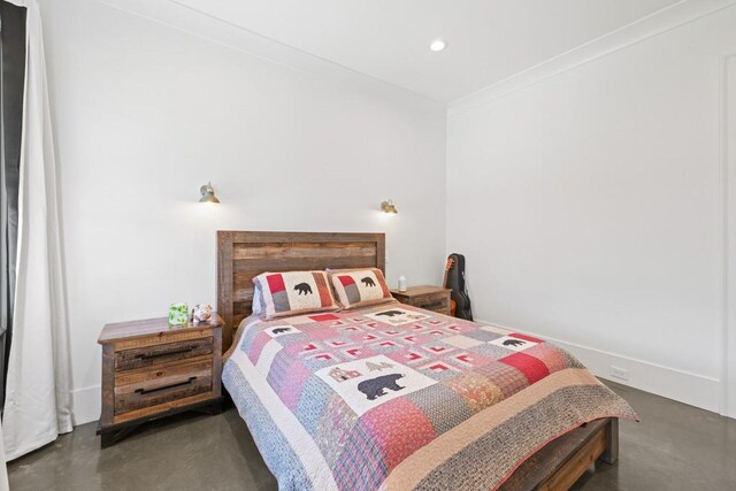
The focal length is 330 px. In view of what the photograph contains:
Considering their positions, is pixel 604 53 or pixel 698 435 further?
pixel 604 53

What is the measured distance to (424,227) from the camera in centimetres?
412

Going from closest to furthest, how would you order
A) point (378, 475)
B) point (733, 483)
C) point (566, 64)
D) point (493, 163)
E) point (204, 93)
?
point (378, 475), point (733, 483), point (204, 93), point (566, 64), point (493, 163)

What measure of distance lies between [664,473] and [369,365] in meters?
1.68

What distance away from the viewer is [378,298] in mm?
2984

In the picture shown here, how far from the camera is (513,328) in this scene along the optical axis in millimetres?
3617

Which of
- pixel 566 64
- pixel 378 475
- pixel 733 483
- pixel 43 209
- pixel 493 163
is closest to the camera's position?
pixel 378 475

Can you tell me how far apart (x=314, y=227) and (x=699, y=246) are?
3.05 m

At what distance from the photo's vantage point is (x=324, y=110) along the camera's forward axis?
3.28 metres

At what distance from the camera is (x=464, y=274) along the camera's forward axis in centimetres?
411

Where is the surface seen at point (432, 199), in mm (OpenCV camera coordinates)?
(819, -580, 4195)

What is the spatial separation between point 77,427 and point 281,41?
126 inches

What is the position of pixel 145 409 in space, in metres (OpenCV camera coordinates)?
(-1.39, 1.02, 2.07)

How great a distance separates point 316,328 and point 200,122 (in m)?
1.85

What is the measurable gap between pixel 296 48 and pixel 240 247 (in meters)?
1.82

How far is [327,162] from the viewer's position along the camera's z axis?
3299 millimetres

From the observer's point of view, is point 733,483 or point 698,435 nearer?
point 733,483

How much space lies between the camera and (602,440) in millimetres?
1804

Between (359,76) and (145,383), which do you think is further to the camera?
(359,76)

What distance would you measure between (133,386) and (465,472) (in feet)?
6.51

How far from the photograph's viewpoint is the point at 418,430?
115 centimetres

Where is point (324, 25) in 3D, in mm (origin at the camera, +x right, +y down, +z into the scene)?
(-342, -1743, 2641)

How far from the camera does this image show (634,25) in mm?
2607
